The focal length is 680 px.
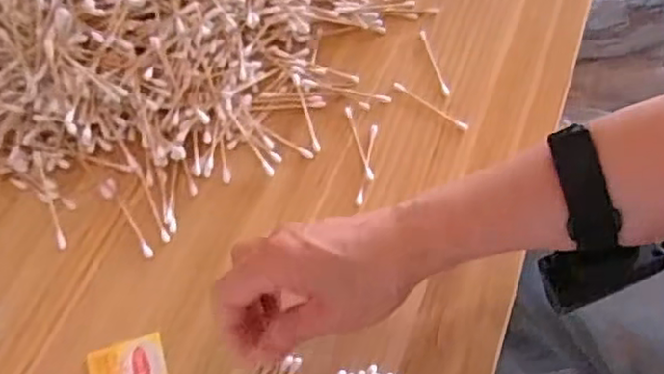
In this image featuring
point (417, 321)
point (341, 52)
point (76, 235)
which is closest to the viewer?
point (417, 321)

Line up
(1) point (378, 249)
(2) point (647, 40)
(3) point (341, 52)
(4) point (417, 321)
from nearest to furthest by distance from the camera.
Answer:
(1) point (378, 249) < (4) point (417, 321) < (3) point (341, 52) < (2) point (647, 40)

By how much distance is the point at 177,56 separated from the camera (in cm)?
56.4

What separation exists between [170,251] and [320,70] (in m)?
0.199

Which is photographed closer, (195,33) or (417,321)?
(417,321)

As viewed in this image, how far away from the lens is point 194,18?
563 millimetres

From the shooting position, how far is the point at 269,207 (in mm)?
534

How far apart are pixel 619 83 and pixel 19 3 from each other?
1.022 meters

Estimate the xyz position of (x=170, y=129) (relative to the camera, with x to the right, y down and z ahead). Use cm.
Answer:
(-12.3, -4.5, 55.8)

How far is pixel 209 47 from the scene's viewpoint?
22.72 inches

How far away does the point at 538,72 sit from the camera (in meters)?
0.600

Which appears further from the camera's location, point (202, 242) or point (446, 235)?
point (202, 242)

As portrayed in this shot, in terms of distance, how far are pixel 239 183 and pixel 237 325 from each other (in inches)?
6.61

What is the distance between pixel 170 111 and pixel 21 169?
111 mm

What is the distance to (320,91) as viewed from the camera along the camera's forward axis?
0.585 metres

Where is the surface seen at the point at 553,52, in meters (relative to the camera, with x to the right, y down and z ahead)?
(0.210, -0.128, 0.614)

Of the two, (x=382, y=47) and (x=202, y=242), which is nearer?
(x=202, y=242)

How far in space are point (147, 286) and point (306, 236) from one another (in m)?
0.176

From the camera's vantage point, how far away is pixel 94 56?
549 millimetres

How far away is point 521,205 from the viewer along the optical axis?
365mm

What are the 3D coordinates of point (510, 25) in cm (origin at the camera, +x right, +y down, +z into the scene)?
(17.2, -15.6, 62.9)

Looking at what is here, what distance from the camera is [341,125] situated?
1.870ft

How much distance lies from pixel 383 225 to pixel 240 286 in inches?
3.26
